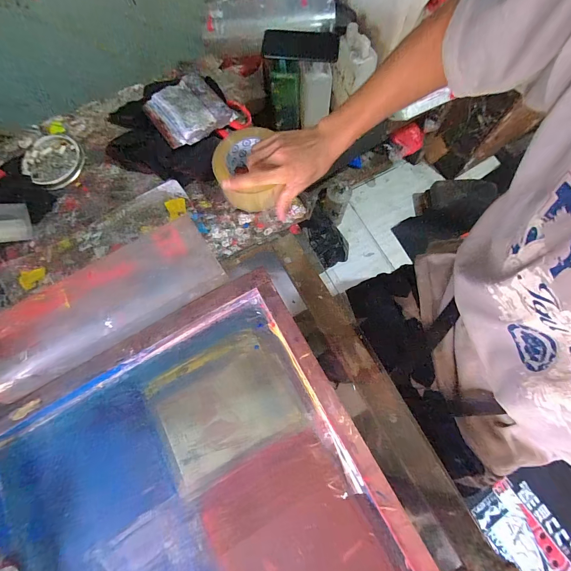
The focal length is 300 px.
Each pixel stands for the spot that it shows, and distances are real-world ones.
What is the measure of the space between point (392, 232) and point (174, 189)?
2.920 ft

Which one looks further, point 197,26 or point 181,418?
point 197,26

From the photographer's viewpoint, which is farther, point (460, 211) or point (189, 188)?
point (460, 211)

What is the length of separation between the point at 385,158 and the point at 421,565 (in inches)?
43.71

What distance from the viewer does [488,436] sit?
0.41 metres

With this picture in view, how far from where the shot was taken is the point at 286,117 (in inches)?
31.39

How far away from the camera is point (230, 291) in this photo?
40.7 centimetres

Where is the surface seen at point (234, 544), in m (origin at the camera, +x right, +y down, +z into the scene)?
(-0.061, 0.310, 0.360)

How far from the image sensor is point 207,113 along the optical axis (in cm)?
49.1

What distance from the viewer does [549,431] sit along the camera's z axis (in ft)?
0.96

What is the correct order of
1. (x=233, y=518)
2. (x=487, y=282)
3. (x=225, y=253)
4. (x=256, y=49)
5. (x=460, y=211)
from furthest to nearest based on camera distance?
(x=460, y=211) > (x=256, y=49) > (x=225, y=253) > (x=233, y=518) > (x=487, y=282)

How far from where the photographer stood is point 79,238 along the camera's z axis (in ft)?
1.57

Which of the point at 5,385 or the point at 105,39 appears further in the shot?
the point at 105,39

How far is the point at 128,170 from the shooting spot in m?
0.52

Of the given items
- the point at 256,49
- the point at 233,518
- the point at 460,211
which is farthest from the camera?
the point at 460,211

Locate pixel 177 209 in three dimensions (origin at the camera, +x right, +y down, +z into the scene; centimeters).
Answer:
(-17.6, -12.3, 48.7)

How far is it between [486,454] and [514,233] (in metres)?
0.32

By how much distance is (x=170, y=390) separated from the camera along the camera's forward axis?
0.41 metres

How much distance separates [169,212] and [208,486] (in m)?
0.40

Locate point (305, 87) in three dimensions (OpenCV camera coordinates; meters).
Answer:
(0.047, -0.461, 0.698)

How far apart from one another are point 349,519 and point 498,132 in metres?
1.26

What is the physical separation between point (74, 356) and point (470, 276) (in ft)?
1.65

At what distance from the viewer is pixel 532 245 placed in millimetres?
274
